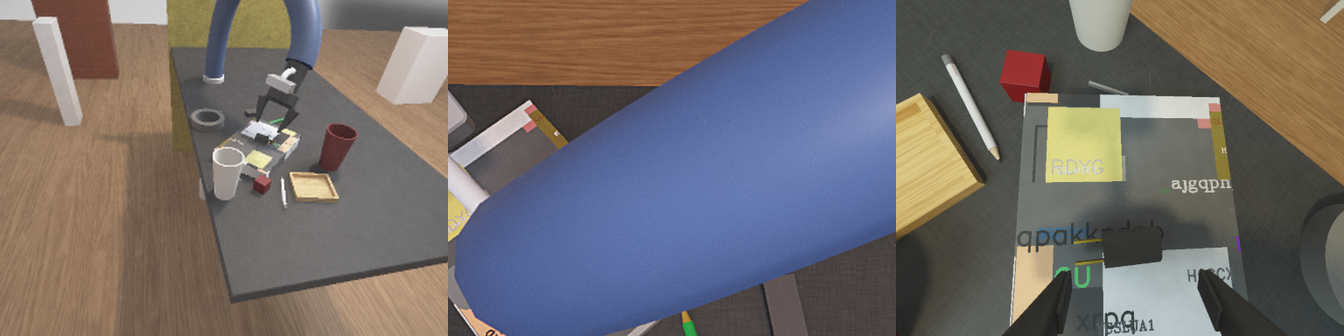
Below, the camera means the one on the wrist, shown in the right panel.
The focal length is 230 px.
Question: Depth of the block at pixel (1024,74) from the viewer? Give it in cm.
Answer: 18.7 cm, roughly.

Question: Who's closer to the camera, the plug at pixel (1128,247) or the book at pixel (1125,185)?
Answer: That would be the plug.

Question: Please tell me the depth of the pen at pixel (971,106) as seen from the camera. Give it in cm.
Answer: 20.1 cm.

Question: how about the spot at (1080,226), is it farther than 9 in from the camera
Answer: no

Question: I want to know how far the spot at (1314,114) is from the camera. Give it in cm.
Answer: The camera is 108.1 cm from the spot at (1314,114).

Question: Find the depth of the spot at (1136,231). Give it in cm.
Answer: It's 14.7 cm away.

